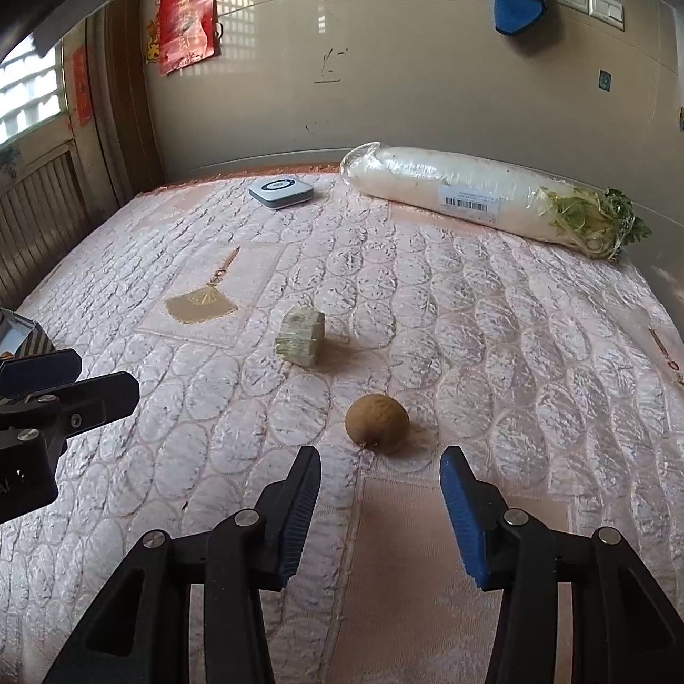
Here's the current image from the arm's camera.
The small brown round fruit seen at x=376, y=424 — how wide is it in reality?
Answer: 1.1 inches
Between the small brown round fruit seen at x=376, y=424 and the wrapped white radish seen at x=483, y=195, what's closest to the camera?
Answer: the small brown round fruit
What's the straight distance from the small brown round fruit seen at x=376, y=424 over to the wrapped white radish seen at x=483, y=195?
Answer: 9.6 inches
Work out how far the pink quilted bedspread seen at x=504, y=327 is from the camera's viewpoint.
Answer: 7.9 inches
